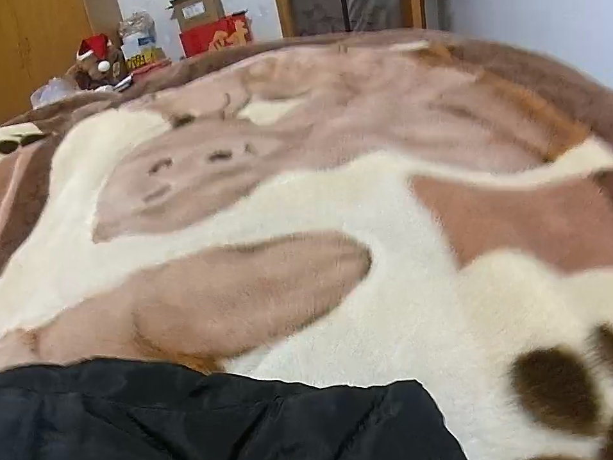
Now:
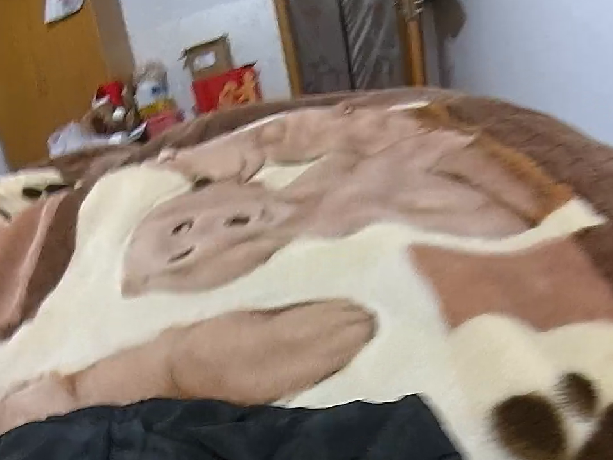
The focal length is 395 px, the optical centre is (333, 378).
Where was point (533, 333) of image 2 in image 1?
[554, 276]
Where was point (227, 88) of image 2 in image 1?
[218, 37]
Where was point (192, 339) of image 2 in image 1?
[160, 282]
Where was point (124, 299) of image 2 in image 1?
[94, 246]
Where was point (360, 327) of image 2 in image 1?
[352, 263]
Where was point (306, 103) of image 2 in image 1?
[296, 42]
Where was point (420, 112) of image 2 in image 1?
[420, 52]
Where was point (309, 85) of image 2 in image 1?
[303, 32]
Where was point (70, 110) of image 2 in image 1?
[53, 66]
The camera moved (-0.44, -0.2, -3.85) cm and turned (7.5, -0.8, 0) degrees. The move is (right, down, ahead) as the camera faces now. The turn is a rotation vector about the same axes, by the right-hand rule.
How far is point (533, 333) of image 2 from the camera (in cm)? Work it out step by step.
Match in image 1: (554, 276)
Lens distortion: too large to triangulate
Depth ~ 22.2 cm
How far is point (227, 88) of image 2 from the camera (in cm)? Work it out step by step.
Match in image 1: (218, 37)
Lens distortion: too large to triangulate
Depth ~ 185.1 cm
